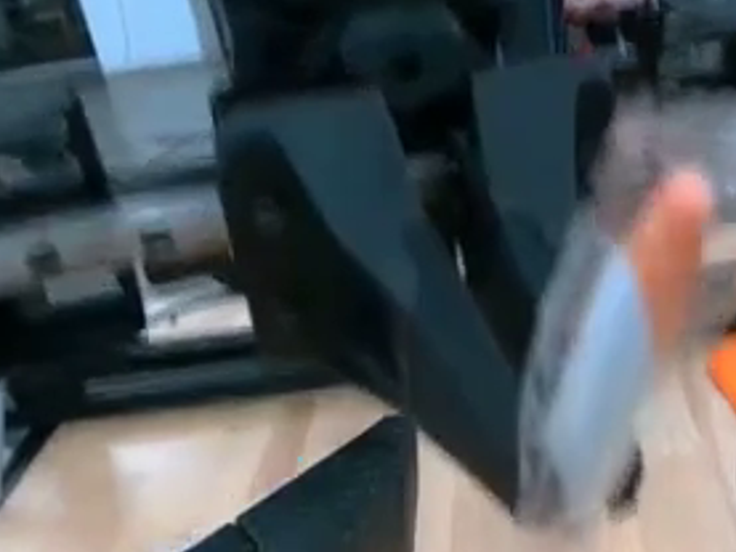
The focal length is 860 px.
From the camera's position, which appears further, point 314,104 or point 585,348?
point 314,104

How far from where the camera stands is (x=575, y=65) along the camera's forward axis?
162mm

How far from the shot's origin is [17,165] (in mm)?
171

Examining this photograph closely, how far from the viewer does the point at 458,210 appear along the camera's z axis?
0.180 m

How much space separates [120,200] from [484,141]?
0.233 ft

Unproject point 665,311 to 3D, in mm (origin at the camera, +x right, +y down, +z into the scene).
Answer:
(34, 4, 94)

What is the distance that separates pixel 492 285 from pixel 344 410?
42.3 cm

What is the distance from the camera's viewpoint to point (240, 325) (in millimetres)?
688

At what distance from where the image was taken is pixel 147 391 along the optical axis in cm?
61.2

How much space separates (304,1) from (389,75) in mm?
23

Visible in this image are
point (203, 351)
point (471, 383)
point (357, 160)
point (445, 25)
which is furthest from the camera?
point (203, 351)

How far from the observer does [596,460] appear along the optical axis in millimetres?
106

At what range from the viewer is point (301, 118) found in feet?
0.496

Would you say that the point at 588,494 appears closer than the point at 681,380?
Yes

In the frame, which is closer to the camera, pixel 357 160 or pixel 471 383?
pixel 471 383

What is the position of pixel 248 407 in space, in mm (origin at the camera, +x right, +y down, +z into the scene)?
(-78, 89, 594)

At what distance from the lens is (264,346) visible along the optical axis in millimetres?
175

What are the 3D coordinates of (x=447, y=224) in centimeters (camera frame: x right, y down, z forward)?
(1.7, -1.1, 18.1)

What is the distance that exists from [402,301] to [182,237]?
0.178 feet

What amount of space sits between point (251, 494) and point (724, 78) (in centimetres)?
39.2

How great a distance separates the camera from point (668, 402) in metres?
0.494

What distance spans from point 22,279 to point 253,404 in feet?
1.435

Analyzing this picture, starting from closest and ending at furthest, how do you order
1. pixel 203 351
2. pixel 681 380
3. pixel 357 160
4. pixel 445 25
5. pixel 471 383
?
pixel 471 383 → pixel 357 160 → pixel 445 25 → pixel 681 380 → pixel 203 351
